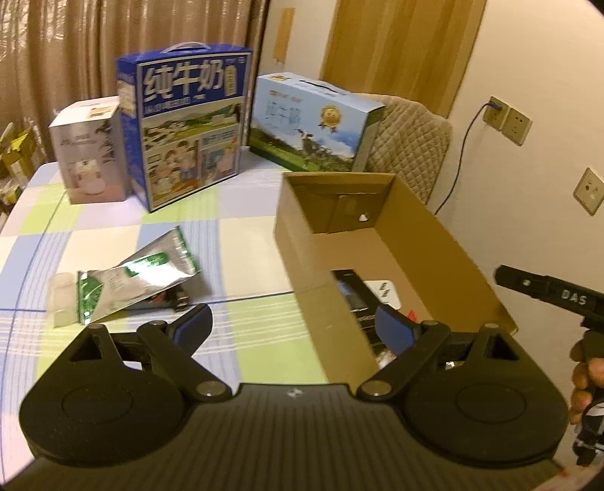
> Depth reading at pixel [184, 445] in m?
0.040 m
> Please tell me the depth of pixel [424, 35] as seen from the camera. [m]
0.582 m
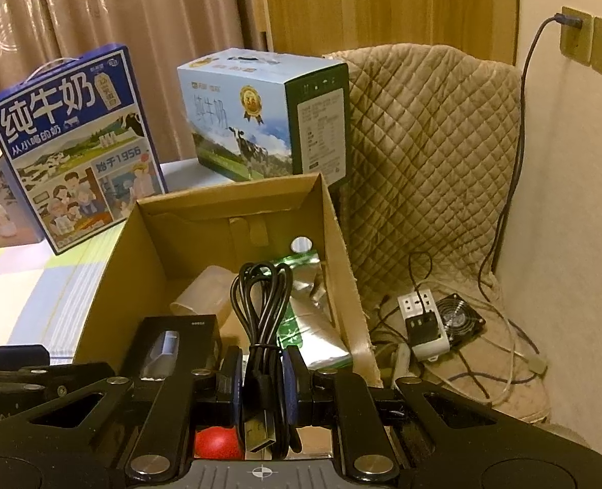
> Depth reading at pixel [283, 87] in m?
0.438 m
> Please tell me the depth of pixel [218, 148] as seen from the camera. [m]
0.624 m
